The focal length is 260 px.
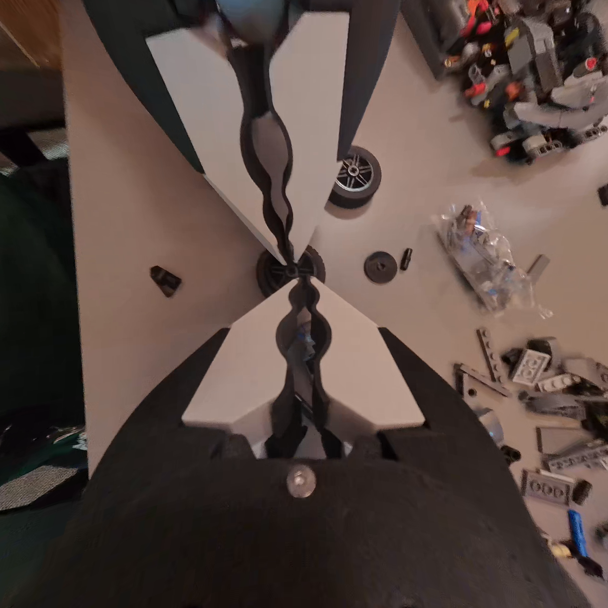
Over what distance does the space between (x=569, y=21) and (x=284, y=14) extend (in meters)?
0.25

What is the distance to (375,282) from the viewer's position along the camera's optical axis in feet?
0.61

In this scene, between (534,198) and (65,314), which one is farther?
(65,314)

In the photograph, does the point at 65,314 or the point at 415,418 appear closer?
the point at 415,418

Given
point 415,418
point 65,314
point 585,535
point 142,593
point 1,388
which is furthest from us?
point 65,314

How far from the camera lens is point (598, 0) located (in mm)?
180

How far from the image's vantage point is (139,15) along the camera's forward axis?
0.245 ft

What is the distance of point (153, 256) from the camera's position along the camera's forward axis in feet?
0.57

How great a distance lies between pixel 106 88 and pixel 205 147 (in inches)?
6.78

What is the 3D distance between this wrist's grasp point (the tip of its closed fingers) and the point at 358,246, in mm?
60

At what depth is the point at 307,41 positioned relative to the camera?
0.258 ft

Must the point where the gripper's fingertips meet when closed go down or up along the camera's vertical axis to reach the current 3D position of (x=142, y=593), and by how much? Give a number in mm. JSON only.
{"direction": "down", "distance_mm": 57}

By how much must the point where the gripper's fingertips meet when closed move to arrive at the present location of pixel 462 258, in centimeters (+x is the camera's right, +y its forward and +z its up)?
(11.2, 2.9, 1.7)

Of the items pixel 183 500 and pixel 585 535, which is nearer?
pixel 183 500

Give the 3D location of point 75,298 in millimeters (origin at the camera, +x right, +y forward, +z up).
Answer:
(-218, 243, 5)

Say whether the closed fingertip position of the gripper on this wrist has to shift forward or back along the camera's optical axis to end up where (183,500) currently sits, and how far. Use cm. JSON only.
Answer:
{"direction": "back", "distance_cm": 10.6}

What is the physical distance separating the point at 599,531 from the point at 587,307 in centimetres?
15.1

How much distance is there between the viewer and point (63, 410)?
0.783ft

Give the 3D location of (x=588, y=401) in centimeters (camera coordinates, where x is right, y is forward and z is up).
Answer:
(19.7, 17.7, -6.7)

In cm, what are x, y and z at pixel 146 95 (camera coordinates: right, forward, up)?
(-5.5, 8.9, 7.3)

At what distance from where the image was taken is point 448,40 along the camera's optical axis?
0.20m

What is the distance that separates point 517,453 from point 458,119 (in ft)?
0.84

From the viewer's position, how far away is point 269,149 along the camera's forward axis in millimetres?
194

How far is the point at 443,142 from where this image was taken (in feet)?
0.68

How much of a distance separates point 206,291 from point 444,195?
7.67 inches

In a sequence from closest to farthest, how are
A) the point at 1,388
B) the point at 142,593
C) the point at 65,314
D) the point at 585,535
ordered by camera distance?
1. the point at 142,593
2. the point at 585,535
3. the point at 1,388
4. the point at 65,314

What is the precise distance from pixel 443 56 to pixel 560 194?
0.483ft
